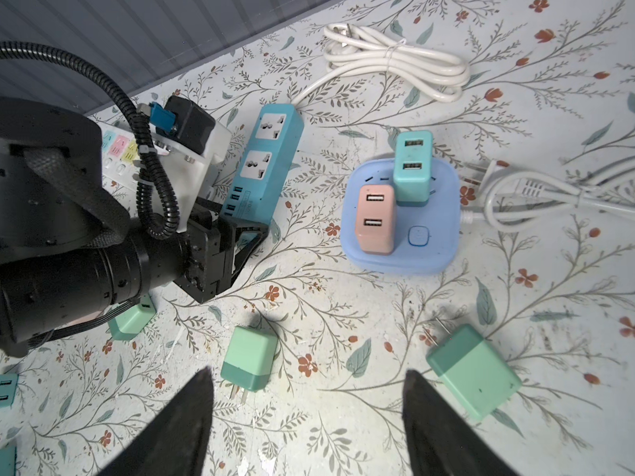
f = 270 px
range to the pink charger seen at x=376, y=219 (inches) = 7.5
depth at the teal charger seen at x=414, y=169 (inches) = 7.6
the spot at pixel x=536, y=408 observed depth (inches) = 7.6
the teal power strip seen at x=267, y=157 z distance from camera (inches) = 12.1
